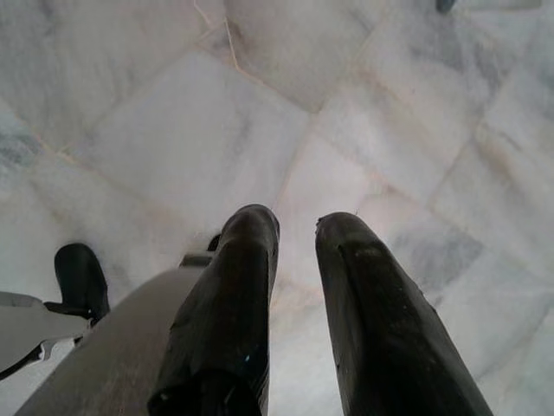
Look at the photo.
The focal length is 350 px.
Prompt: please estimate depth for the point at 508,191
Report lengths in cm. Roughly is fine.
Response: roughly 69 cm

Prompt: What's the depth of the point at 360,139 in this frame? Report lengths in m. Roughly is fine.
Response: roughly 0.66 m

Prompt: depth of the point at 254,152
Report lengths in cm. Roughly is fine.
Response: roughly 64 cm

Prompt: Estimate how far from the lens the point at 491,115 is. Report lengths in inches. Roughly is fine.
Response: roughly 27 in

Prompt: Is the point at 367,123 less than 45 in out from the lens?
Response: yes

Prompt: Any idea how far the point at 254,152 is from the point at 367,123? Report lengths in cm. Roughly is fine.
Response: roughly 22 cm

